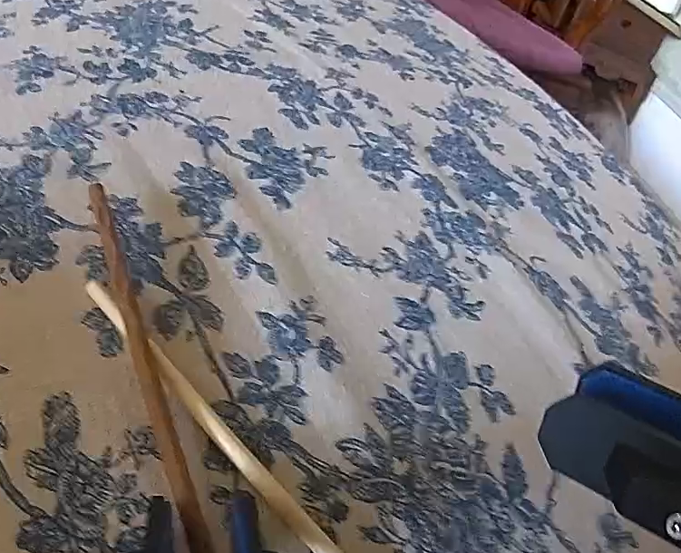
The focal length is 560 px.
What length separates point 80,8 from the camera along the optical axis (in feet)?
1.02

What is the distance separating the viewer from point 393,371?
17.9 centimetres

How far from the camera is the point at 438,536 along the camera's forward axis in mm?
143

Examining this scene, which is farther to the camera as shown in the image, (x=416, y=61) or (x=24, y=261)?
(x=416, y=61)

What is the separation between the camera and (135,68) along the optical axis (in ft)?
0.86

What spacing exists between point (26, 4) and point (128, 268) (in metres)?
0.27

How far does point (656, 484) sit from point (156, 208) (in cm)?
17.7

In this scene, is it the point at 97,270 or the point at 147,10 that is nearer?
the point at 97,270

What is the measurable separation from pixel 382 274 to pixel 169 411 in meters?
0.10

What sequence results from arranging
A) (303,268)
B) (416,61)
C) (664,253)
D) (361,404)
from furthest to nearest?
(416,61) > (664,253) > (303,268) > (361,404)

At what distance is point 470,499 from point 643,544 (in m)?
0.08

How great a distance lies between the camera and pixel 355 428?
158 millimetres

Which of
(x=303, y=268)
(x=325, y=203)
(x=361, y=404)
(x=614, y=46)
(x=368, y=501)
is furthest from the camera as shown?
(x=614, y=46)

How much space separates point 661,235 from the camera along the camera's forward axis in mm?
345

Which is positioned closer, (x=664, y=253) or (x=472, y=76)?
(x=664, y=253)

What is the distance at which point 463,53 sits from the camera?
445mm

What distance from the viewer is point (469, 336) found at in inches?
7.94

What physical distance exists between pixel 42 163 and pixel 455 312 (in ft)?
0.55

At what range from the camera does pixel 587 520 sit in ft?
0.54

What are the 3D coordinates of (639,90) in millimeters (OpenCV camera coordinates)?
(961, -607, 1505)

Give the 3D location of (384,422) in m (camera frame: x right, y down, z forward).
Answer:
(0.014, 0.043, 0.163)

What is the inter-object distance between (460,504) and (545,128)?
31.3 cm

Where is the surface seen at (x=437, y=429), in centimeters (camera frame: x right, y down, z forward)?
(3.1, 4.6, 16.9)
